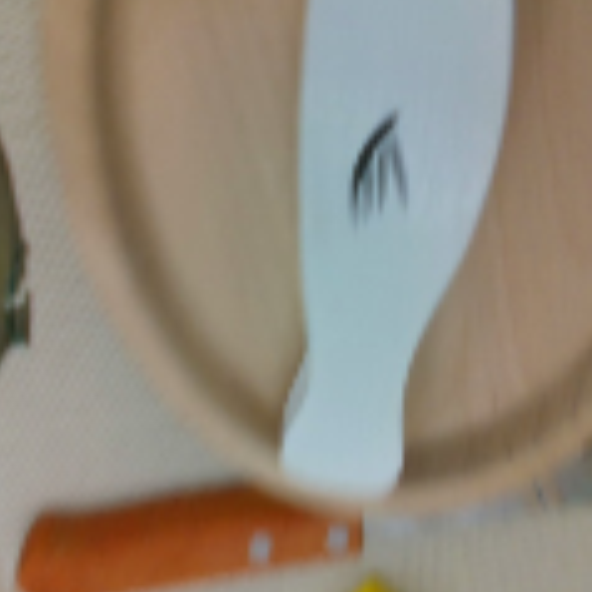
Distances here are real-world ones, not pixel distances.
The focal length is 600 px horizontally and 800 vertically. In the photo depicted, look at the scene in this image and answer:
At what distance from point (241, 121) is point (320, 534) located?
80 mm

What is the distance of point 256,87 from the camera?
10.2 centimetres

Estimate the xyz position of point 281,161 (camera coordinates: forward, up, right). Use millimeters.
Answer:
(106, 18, -3)

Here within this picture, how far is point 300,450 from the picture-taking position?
122mm

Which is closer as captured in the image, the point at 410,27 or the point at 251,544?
the point at 410,27

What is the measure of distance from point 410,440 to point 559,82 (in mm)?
59

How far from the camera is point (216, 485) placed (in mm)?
148

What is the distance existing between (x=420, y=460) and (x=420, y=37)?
6.6cm

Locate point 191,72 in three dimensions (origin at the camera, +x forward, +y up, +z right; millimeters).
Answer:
(101, 28, -17)

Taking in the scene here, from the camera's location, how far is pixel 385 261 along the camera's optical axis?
0.355ft

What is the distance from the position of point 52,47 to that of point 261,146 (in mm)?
35

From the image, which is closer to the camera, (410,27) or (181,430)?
(410,27)

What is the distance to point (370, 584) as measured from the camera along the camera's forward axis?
0.523 feet

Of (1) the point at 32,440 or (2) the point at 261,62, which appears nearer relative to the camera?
(2) the point at 261,62

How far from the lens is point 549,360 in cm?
12.3

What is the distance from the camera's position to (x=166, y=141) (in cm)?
10.4

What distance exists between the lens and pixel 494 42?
0.097 meters
